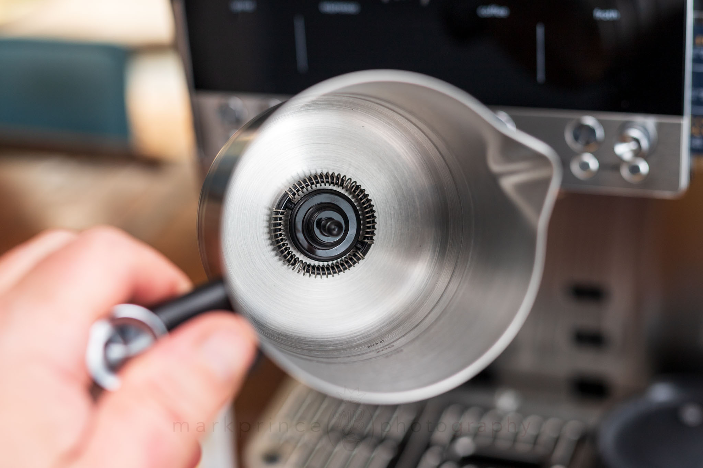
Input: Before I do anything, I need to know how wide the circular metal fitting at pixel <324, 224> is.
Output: Probably around 0.031 metres.
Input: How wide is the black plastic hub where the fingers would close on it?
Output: My estimate is 0.021 metres.
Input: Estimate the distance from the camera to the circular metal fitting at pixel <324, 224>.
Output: That's 0.318 metres.
